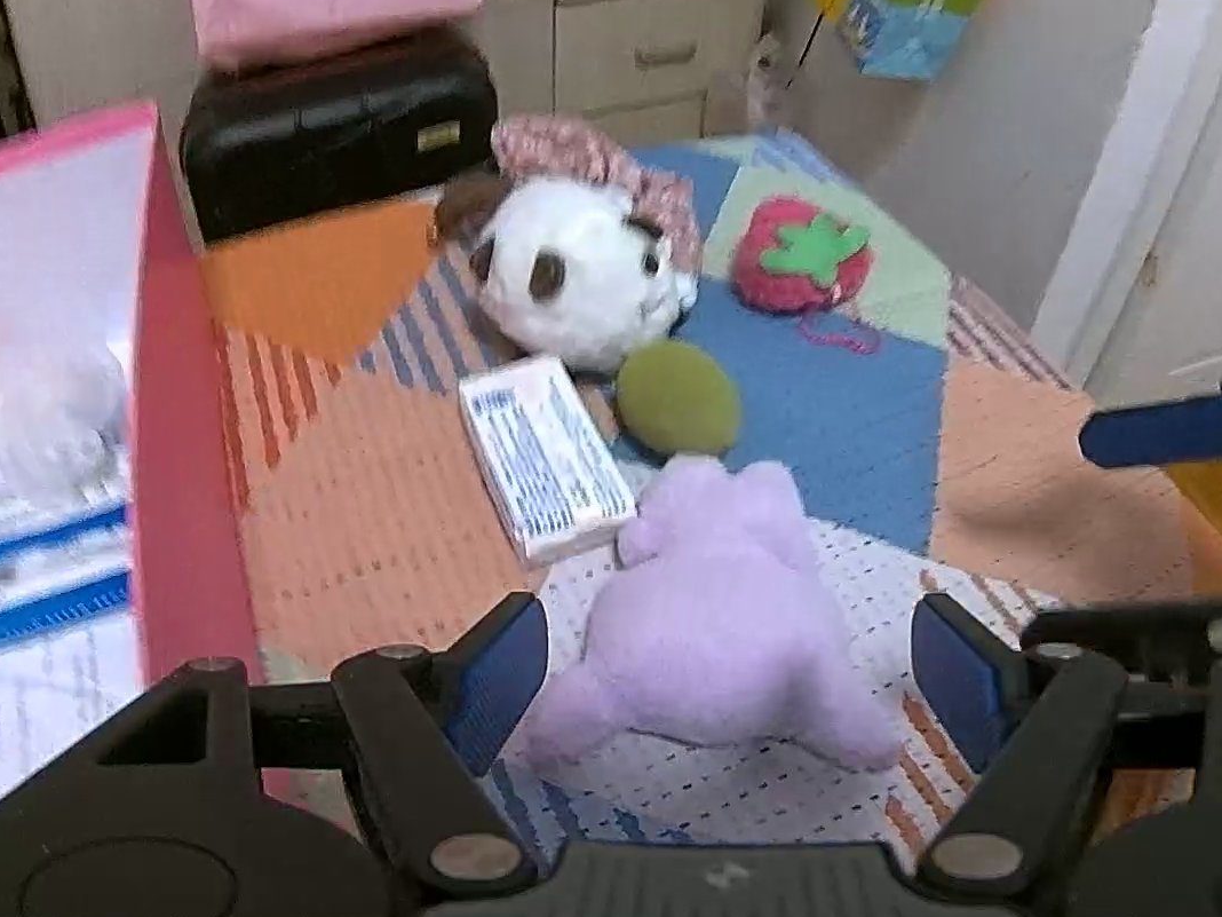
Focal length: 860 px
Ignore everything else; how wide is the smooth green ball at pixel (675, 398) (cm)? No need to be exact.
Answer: Around 4 cm.
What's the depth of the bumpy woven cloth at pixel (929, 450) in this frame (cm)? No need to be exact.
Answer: Around 34 cm.
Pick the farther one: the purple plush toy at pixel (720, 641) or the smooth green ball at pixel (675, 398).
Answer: The smooth green ball.
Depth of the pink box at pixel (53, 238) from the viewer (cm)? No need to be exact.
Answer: Around 27 cm.
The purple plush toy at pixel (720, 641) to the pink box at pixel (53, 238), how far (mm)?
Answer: Around 315 mm.
